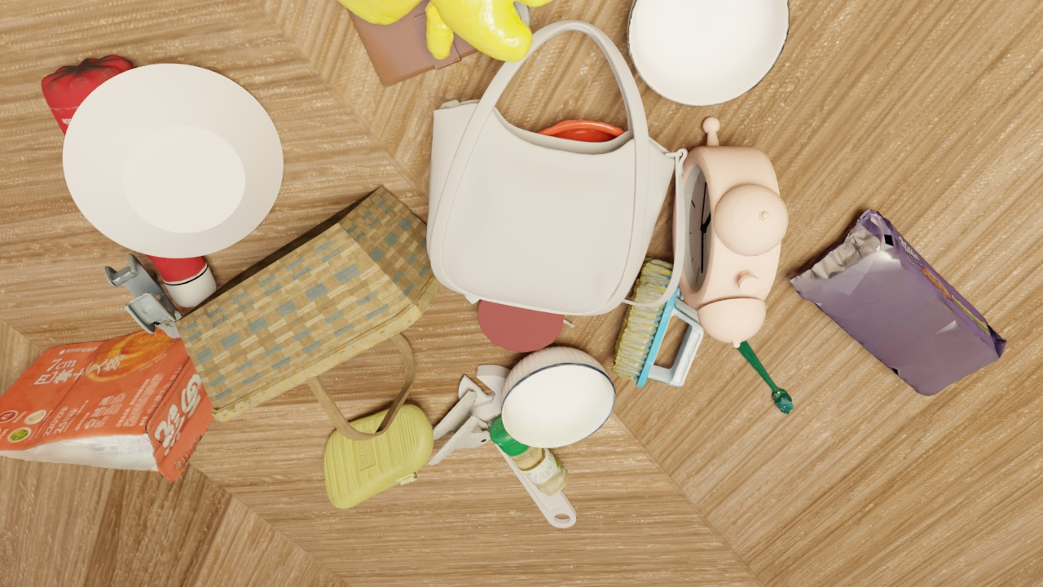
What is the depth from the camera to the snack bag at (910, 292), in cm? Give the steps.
Edges: (835, 246), (964, 377)
Real size across the view ≈ 16.9 cm
Size in the image = sqrt((964 - 835)^2 + (377 - 246)^2) = 184 px
Focal length ≈ 750 px
Depth = focal length * real size / size in the image = 750 * 16.9 / 184 = 68.9 cm
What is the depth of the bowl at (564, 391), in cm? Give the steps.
Edges: (501, 397), (615, 397)
Real size across the view ≈ 11.7 cm
Size in the image = 615 - 501 = 114 px
Depth = focal length * real size / size in the image = 750 * 11.7 / 114 = 77.0 cm
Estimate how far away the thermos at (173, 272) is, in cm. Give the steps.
Edges: (80, 62), (198, 302)
Real size across the view ≈ 24.4 cm
Size in the image = sqrt((198 - 80)^2 + (302 - 62)^2) = 267 px
Depth = focal length * real size / size in the image = 750 * 24.4 / 267 = 68.5 cm
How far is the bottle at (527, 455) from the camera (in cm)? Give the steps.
Edges: (493, 420), (563, 487)
Real size across the view ≈ 10.8 cm
Size in the image = sqrt((563 - 493)^2 + (487 - 420)^2) = 97 px
Depth = focal length * real size / size in the image = 750 * 10.8 / 97 = 83.5 cm
